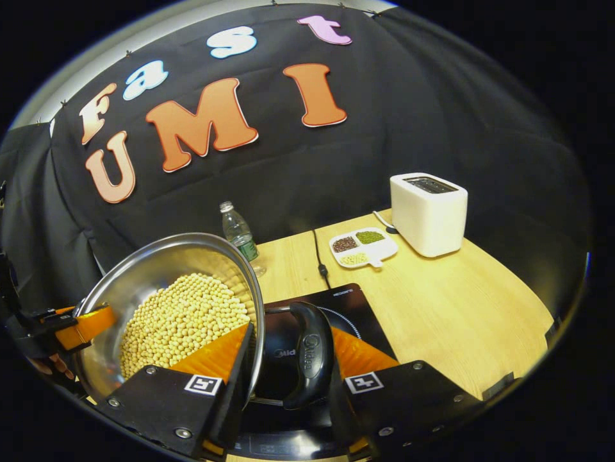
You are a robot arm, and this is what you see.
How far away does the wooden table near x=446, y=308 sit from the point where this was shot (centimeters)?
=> 27.7
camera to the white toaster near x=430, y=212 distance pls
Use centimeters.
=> 36.0
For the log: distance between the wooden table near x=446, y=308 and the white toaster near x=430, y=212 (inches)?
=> 8.4
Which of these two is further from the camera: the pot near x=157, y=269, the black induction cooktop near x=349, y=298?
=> black induction cooktop
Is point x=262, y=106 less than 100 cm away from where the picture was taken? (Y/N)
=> Y
